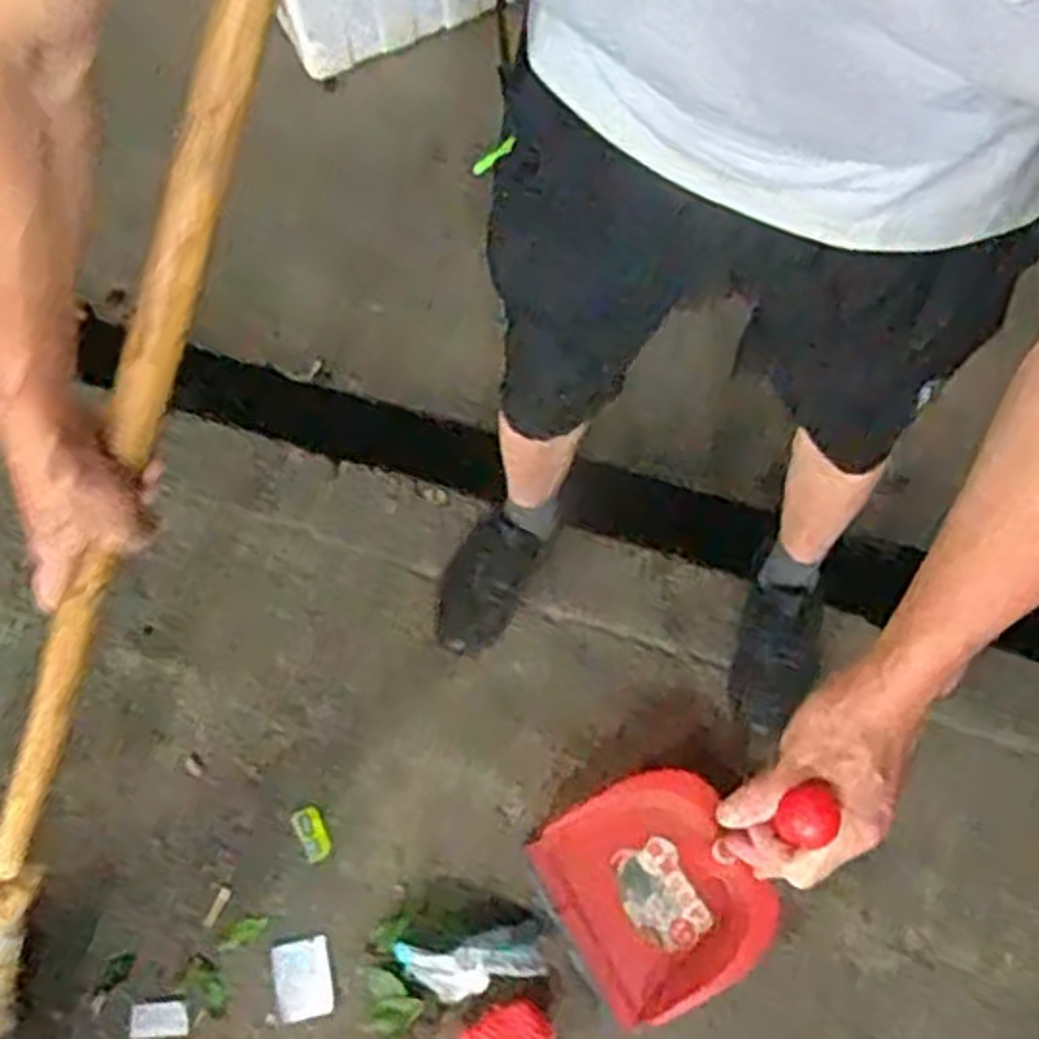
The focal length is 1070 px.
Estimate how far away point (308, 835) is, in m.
1.321
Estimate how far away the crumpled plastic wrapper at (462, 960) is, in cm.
123.4
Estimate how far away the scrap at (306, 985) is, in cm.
125.3
